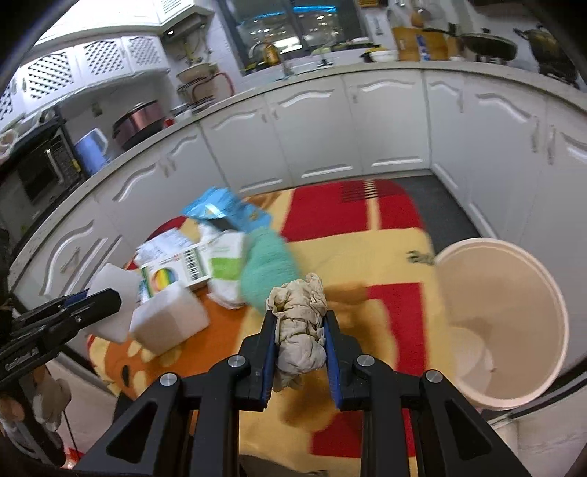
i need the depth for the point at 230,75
130.9 centimeters

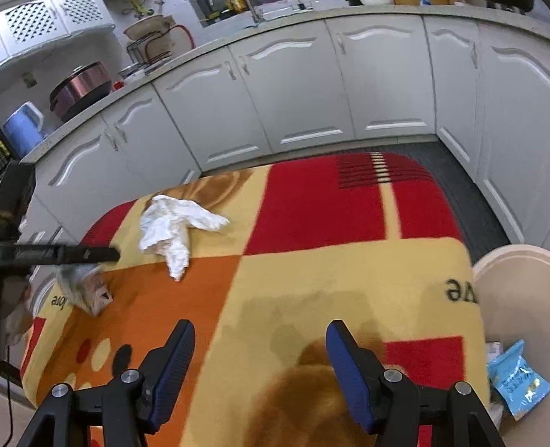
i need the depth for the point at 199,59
103.5 centimeters

